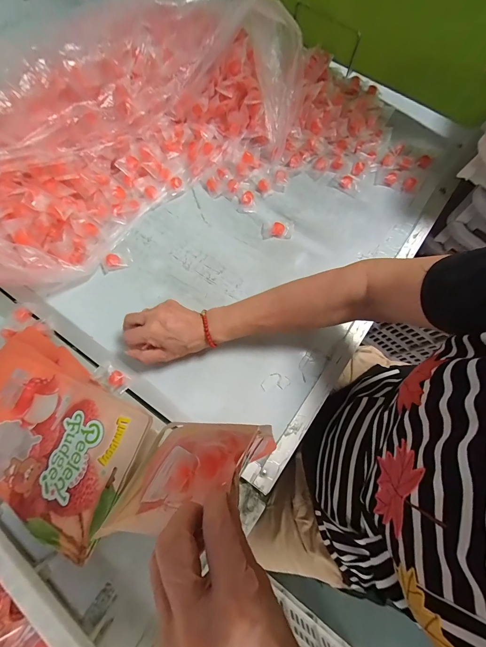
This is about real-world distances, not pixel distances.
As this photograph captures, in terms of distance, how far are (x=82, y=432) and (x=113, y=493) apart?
8.3cm

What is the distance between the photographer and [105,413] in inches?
13.50

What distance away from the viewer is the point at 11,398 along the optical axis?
14.49 inches

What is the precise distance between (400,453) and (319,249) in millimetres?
338

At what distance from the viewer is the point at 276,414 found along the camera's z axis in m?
0.404

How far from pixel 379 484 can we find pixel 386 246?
1.242 ft

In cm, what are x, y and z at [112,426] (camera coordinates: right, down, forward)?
(-15.9, 12.5, 33.7)

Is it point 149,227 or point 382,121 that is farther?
point 382,121

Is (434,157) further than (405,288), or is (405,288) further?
(434,157)

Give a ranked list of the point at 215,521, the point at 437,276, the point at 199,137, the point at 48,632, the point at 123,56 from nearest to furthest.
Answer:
the point at 215,521
the point at 437,276
the point at 48,632
the point at 123,56
the point at 199,137

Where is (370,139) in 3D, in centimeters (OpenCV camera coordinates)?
(25.5, -37.0, 55.5)

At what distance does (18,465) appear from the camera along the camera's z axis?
35.2 centimetres

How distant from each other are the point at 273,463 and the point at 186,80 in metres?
0.619

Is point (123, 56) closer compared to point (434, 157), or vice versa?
point (123, 56)

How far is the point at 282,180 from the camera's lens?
0.509 m

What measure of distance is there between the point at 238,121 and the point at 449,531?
639 millimetres

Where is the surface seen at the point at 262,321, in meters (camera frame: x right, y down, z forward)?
(0.024, -0.002, 0.354)

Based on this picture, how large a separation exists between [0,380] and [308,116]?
27.06 inches

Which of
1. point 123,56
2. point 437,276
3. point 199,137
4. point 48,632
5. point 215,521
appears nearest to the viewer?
point 215,521

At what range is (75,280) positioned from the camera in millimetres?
441

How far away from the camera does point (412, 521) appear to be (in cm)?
22.5

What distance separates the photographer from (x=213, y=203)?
1.643 ft

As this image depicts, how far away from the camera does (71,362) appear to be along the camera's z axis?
16.24 inches
